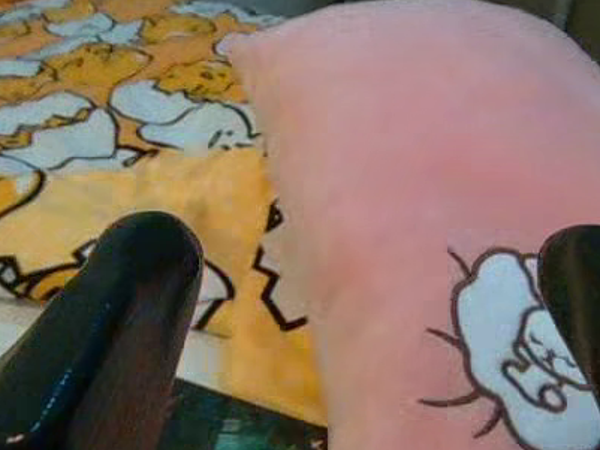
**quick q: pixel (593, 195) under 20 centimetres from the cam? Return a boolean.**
False

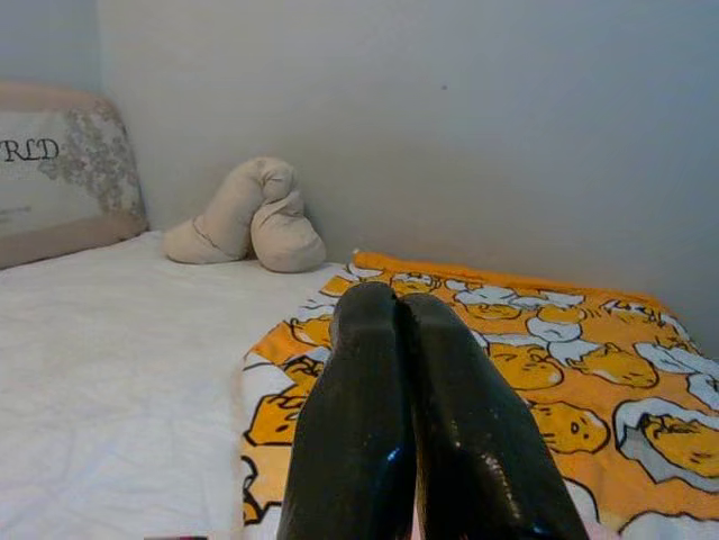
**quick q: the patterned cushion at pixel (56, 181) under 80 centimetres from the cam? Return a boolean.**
False

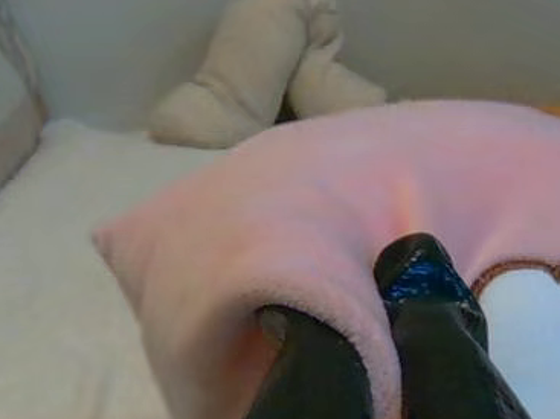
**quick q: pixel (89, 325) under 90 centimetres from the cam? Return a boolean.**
True

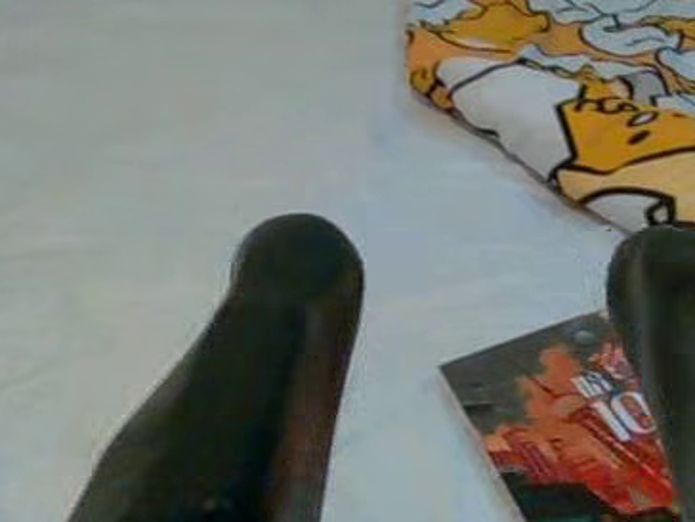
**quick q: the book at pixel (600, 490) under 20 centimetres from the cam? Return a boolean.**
False

